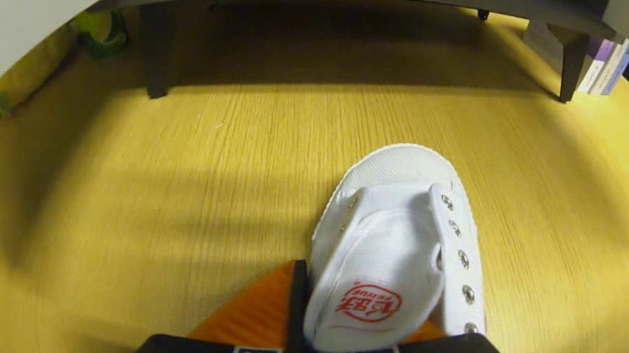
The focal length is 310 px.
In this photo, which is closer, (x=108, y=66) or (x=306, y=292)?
(x=306, y=292)

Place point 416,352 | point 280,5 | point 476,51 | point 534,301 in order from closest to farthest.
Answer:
point 416,352 → point 534,301 → point 476,51 → point 280,5

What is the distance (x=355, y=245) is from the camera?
0.422ft

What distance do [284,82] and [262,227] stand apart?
0.567ft

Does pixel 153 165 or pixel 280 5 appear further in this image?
pixel 280 5

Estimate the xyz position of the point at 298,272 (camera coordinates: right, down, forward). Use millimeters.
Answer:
(-8, 53, 141)

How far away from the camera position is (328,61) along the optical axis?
315 millimetres

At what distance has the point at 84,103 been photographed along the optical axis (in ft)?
0.880

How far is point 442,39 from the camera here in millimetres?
357

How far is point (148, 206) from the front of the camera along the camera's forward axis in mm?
205

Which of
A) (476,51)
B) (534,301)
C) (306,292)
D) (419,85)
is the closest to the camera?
(306,292)

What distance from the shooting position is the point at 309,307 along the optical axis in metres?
0.109

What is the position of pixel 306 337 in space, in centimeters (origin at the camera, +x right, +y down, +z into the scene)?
(-0.3, 6.4, 9.3)

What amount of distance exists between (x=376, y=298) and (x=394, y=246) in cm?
2.8

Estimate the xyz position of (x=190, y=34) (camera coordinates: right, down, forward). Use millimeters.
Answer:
(-174, -217, 356)

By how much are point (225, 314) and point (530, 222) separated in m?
0.223

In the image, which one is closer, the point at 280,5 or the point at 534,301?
the point at 534,301

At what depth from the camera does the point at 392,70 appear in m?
0.307

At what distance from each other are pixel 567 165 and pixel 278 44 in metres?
0.362

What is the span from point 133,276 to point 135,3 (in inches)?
8.63

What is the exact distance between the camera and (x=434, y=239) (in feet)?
0.406

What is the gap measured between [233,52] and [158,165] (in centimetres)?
18.9

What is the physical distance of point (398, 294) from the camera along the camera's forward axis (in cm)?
10.8
